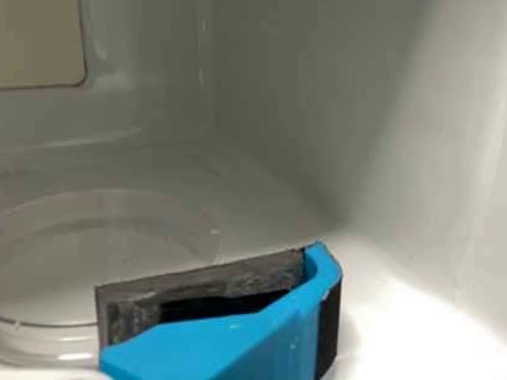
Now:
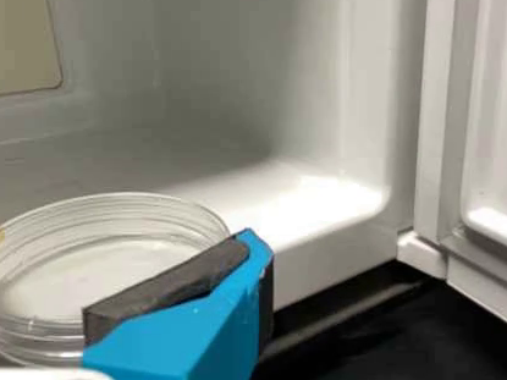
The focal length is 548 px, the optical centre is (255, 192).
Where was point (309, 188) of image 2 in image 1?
[400, 306]
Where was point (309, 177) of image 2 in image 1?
[399, 282]
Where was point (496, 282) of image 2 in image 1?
out of view
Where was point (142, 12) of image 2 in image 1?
[197, 4]
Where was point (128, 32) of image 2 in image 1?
[177, 27]
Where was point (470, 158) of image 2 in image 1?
out of view
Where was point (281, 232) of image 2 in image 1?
out of view
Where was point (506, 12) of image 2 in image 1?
out of view
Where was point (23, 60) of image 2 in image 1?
[38, 49]
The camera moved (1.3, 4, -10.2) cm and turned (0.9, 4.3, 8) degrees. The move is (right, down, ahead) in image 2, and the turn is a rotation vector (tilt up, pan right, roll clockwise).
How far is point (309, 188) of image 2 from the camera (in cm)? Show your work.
Match in image 1: (400, 306)
Lens distortion: small
With the camera's turn undone = (400, 306) rotated by (-0.9, -4.3, -8) degrees = (372, 295)
Shift in y = 295 − 188 = 107 px
Pixels from centre = 295 − 192 = 103 px
Depth = (focal length × move down − pixels from centre × move ahead) / shift = (548 × 4 − 103 × (-10.2)) / 107 = (2192 − (-1050.6)) / 107 = 3242.6 / 107 = 30.3 cm
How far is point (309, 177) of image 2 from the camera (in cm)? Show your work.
Match in image 1: (399, 282)
Lens distortion: small
With the camera's turn undone = (399, 282) rotated by (-0.9, -4.3, -8) degrees = (368, 271)
Shift in y = 271 − 177 = 94 px
Pixels from centre = 271 − 192 = 79 px
Depth = (focal length × move down − pixels from centre × move ahead) / shift = (548 × 4 − 79 × (-10.2)) / 94 = (2192 − (-805.8)) / 94 = 2997.8 / 94 = 31.9 cm
